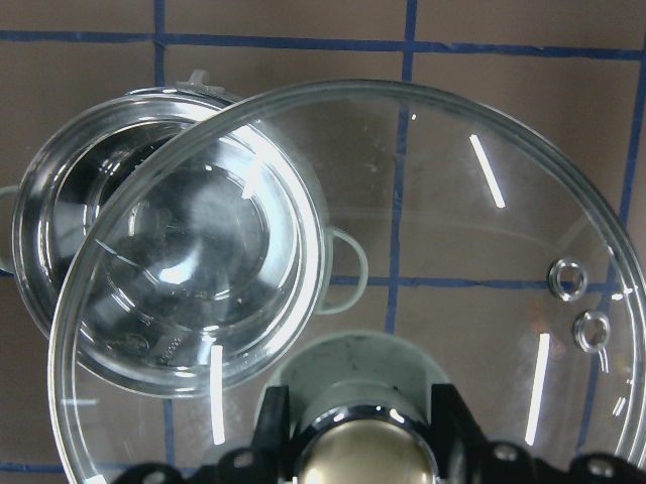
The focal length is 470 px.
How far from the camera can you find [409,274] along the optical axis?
0.502 metres

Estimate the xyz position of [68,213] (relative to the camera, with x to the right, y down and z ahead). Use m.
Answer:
(-0.210, -0.024, 0.383)

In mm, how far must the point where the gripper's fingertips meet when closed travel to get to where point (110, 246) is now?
120

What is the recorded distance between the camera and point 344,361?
0.149m

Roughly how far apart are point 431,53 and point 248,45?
0.177 meters

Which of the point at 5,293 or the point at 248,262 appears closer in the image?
the point at 248,262

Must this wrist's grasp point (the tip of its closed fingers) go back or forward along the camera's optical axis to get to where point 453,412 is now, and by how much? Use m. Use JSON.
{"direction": "back", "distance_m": 0.025}

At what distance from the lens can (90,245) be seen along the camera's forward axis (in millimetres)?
190

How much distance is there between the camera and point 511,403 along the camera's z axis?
52.7 cm

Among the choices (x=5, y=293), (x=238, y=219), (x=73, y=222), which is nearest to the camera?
(x=238, y=219)

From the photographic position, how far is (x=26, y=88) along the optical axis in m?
0.461

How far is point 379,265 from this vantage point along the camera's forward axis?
500 mm

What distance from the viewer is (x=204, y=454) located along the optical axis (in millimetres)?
476

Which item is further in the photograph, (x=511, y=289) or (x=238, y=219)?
(x=511, y=289)

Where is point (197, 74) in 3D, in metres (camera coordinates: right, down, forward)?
(-0.117, -0.155, 0.432)

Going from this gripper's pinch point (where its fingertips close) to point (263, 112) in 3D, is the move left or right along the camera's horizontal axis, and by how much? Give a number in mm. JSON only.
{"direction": "left", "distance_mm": 36}

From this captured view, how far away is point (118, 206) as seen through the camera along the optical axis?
7.37 inches

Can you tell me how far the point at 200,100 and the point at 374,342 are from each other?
0.839 feet

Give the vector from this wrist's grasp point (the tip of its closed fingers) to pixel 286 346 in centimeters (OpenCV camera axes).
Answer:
(-4.1, 2.0, 18.8)

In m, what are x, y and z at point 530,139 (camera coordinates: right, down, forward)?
(0.079, -0.040, 0.182)

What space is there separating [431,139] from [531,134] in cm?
27.3

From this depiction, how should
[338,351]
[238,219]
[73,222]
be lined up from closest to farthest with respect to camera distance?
[338,351] < [238,219] < [73,222]

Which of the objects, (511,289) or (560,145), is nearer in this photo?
(560,145)

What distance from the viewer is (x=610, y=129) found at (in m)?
0.471

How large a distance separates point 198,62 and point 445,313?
363 mm

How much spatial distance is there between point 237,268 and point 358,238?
0.160 metres

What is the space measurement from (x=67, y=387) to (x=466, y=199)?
382mm
